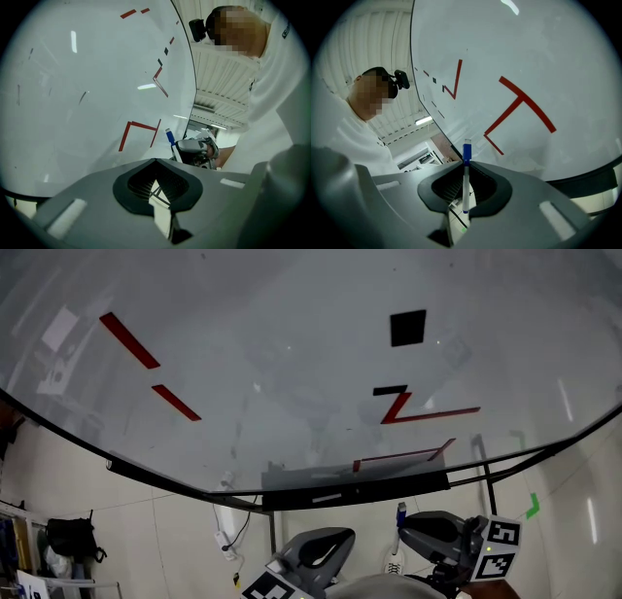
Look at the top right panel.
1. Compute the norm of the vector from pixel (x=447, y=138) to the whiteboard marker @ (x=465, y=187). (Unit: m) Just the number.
0.47
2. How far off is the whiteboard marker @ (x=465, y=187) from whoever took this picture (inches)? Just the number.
4
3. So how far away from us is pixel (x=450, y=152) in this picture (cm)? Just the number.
466
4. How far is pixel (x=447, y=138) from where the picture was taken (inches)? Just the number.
21
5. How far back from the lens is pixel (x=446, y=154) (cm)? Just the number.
526
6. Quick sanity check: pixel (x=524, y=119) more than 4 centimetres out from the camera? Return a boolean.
true
